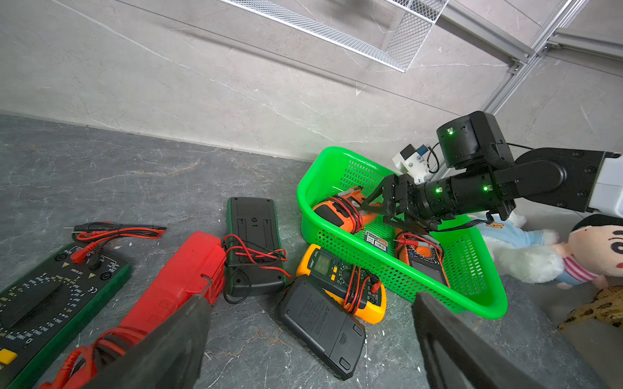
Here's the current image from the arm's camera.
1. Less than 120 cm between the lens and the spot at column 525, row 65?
yep
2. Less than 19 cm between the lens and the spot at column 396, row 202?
nope
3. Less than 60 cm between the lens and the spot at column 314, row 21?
yep
